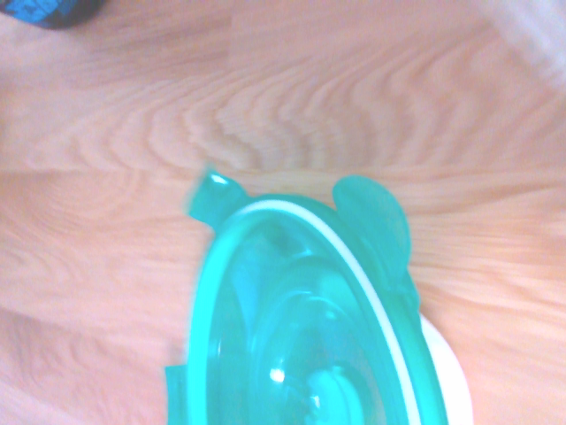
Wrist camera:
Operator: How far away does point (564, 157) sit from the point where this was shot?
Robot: About 19.3 centimetres
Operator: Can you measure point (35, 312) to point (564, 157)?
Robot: About 33.1 centimetres
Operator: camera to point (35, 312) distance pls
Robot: About 36.6 centimetres
